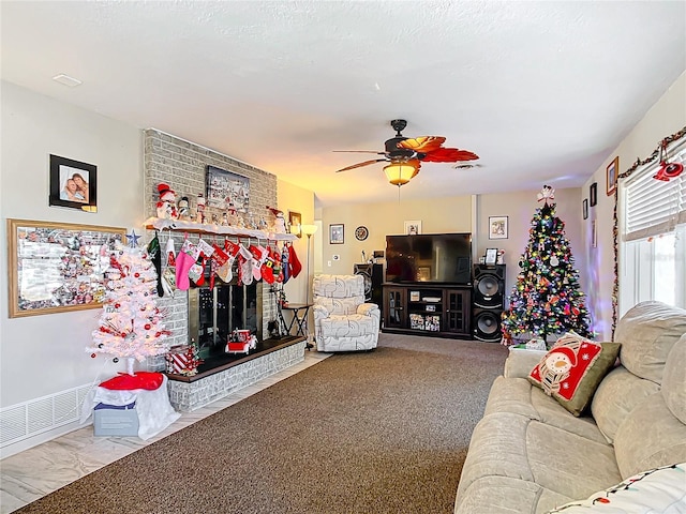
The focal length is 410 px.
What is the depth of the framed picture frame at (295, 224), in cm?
582.0
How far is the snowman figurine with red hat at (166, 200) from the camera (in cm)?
356.8
